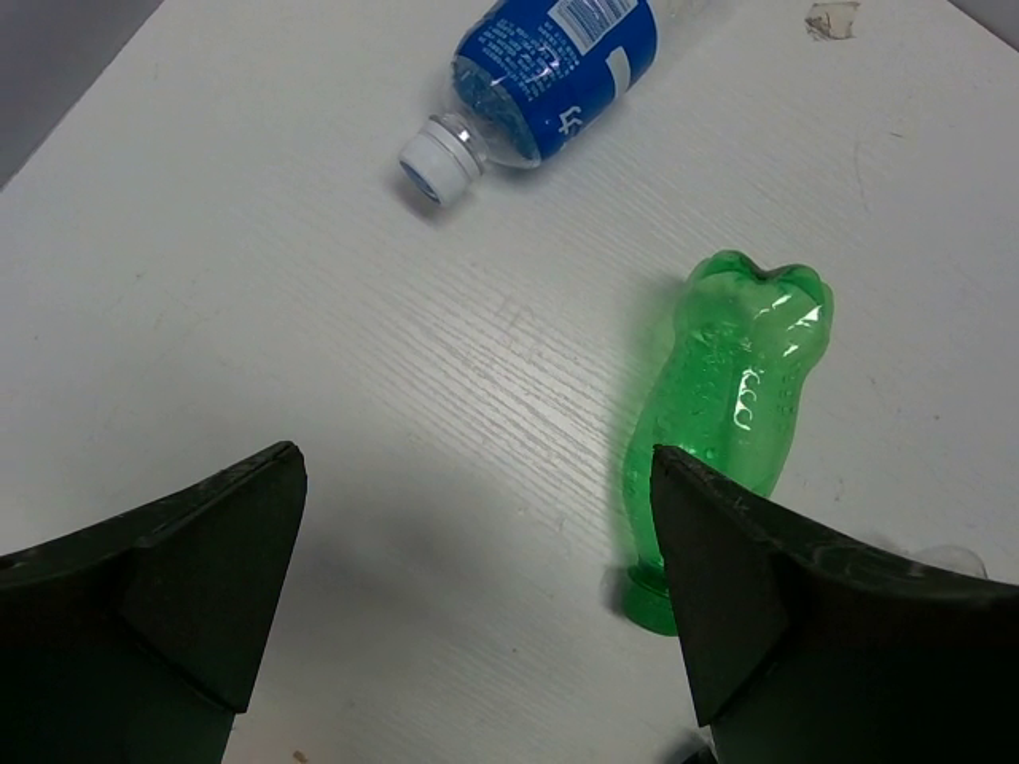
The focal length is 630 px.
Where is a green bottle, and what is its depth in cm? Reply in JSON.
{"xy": [752, 325], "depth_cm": 23.8}
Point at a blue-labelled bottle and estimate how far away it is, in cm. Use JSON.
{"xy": [543, 64], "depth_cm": 24.1}
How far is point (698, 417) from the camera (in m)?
0.246
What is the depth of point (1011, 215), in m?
0.320
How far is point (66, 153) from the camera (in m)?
0.278
